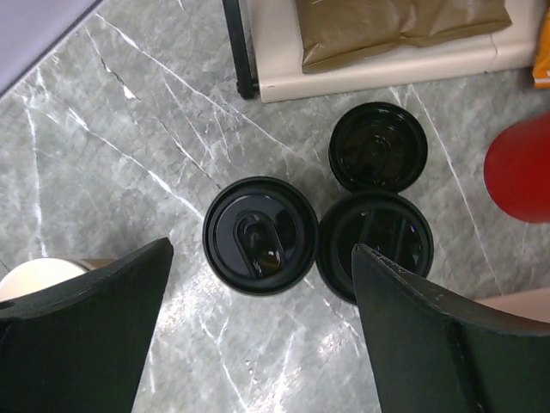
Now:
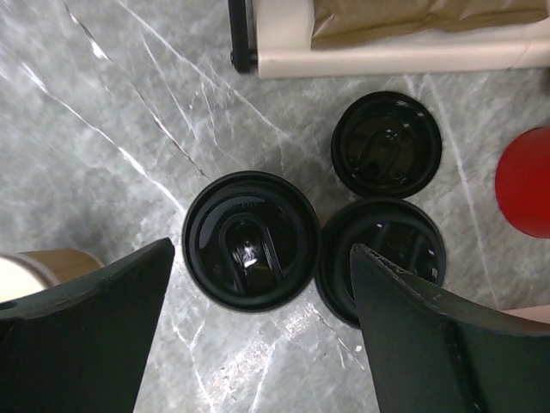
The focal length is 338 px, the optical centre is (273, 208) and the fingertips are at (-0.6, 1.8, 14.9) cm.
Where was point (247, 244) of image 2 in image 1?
[255, 236]
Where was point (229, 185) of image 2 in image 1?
[238, 190]
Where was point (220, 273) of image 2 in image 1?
[234, 262]
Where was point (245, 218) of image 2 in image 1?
[252, 214]
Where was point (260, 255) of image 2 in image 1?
[267, 244]
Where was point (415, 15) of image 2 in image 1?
[389, 37]
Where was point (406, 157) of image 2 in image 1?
[397, 158]
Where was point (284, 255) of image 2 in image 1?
[286, 242]
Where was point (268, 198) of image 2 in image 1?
[271, 197]
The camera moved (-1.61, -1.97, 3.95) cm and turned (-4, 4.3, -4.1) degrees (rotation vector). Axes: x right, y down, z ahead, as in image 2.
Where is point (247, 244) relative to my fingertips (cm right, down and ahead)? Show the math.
In image 1: (255, 236)
Lens distortion: small
With the camera's turn undone = (255, 236) rotated by (4, -4.3, 4.1) degrees = (228, 210)
Shift in y = 210 − 244 = -34 px
Pixels from centre = 210 − 208 = 2 px
Depth = (focal length × move down − pixels from centre × move ahead) / shift = (338 × (-1.97) − 2 × 3.95) / (-34) = (-665.86 − 7.9) / (-34) = -673.76 / (-34) = 19.8 cm
Right of the camera = (x − centre x) × depth / focal length = (247 − 273) × 19.8 / 338 = -1.5 cm
Down from the camera = (y − centre y) × depth / focal length = (244 − 208) × 19.8 / 338 = 2.1 cm
Offset = (right, down, depth) − fingertips = (-1.5, 2.1, 19.8) − (-0.6, 1.8, 14.9) = (-0.9, 0.3, 4.9) cm
Is that point where the fingertips would close? no
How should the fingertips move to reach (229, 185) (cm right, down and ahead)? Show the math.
In image 1: (238, 190)
Lens distortion: small
With the camera's turn undone = (238, 190) rotated by (4, -4.3, 4.1) degrees = (214, 162)
Shift in y = 162 − 185 = -23 px
Pixels from centre = 162 − 208 = -46 px
Depth = (focal length × move down − pixels from centre × move ahead) / shift = (338 × (-1.97) − (-46) × 3.95) / (-23) = (-665.86 − (-181.7)) / (-23) = -484.16 / (-23) = 21.1 cm
Right of the camera = (x − centre x) × depth / focal length = (229 − 273) × 21.1 / 338 = -2.7 cm
Down from the camera = (y − centre y) × depth / focal length = (185 − 208) × 21.1 / 338 = -1.4 cm
Offset = (right, down, depth) − fingertips = (-2.7, -1.4, 21.1) − (-0.6, 1.8, 14.9) = (-2.1, -3.2, 6.2) cm
Is that point where the fingertips would close? no
